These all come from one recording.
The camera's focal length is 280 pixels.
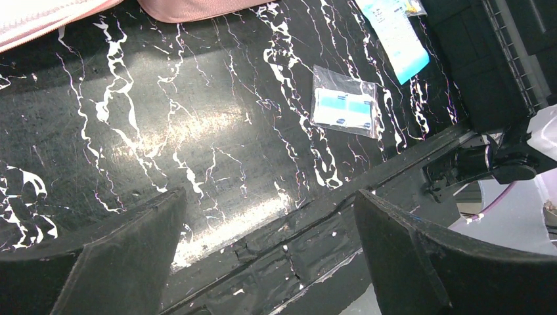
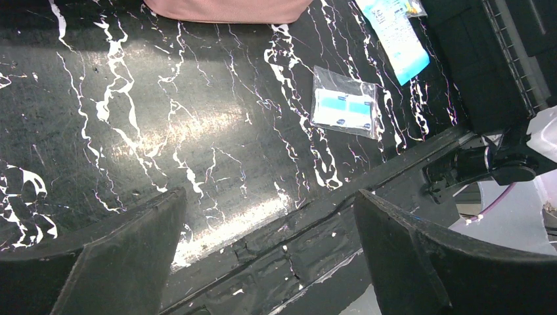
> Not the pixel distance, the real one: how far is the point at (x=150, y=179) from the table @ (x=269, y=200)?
14.1cm
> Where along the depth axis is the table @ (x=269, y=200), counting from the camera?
35.8cm
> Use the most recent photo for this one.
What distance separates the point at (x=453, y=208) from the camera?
51.3cm
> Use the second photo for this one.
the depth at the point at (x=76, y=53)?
28.5cm
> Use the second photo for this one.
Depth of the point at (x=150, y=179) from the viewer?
30.0cm
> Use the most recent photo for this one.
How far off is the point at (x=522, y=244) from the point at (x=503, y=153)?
31.5cm
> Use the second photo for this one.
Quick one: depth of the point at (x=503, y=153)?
43.1cm
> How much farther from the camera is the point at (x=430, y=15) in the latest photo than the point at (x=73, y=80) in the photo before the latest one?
27.3cm
